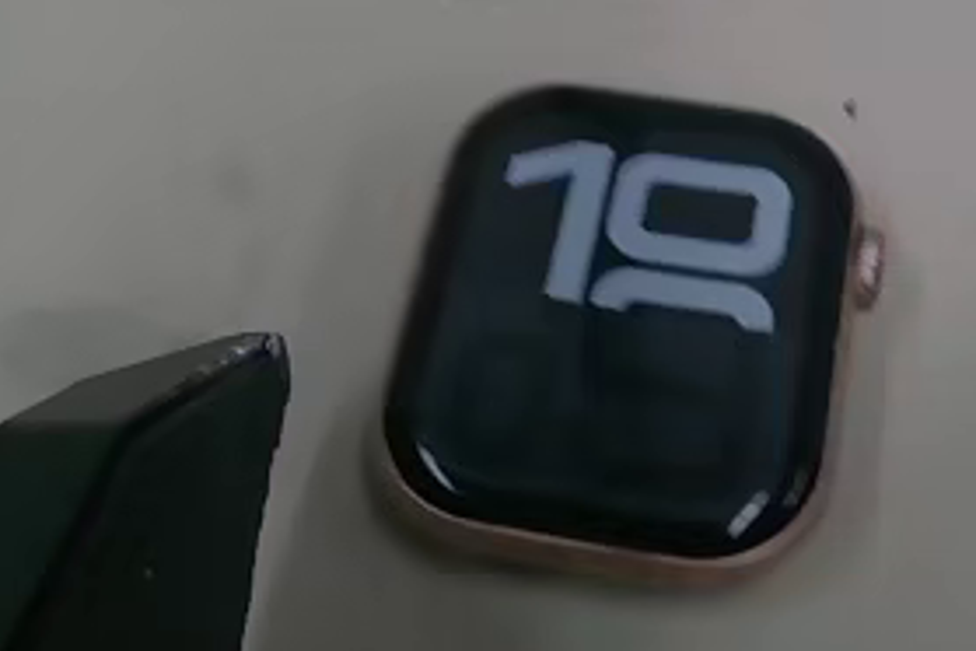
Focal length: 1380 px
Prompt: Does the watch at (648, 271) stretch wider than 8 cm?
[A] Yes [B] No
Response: [B]

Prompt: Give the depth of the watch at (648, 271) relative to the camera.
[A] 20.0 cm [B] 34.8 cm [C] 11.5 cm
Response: [C]

